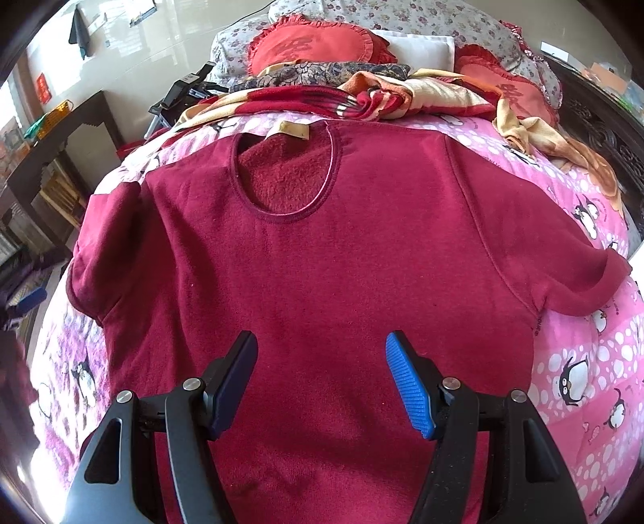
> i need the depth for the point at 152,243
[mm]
197
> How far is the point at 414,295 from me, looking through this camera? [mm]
154
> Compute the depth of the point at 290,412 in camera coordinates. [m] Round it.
0.14
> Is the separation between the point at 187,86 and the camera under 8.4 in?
no
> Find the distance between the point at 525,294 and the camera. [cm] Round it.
13
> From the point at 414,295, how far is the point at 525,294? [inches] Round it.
3
